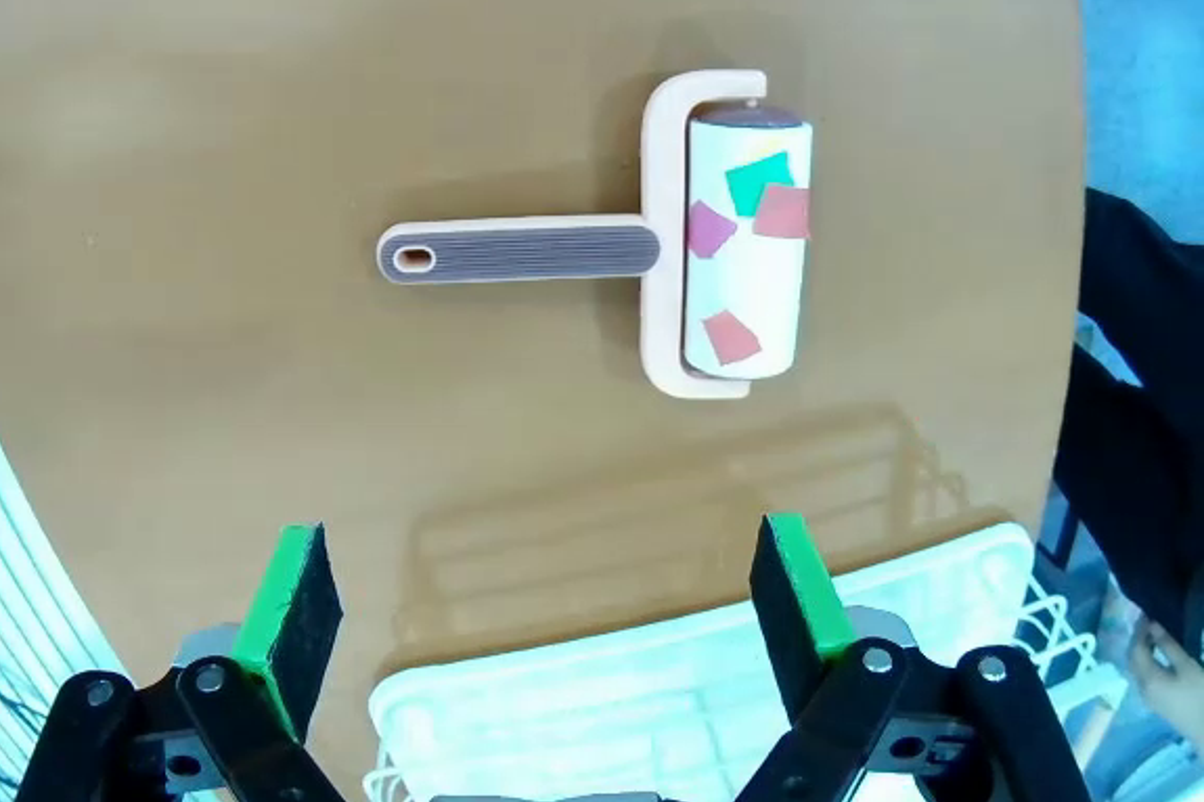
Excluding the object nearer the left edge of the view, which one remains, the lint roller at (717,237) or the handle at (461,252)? the lint roller
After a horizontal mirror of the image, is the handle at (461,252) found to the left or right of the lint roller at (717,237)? right
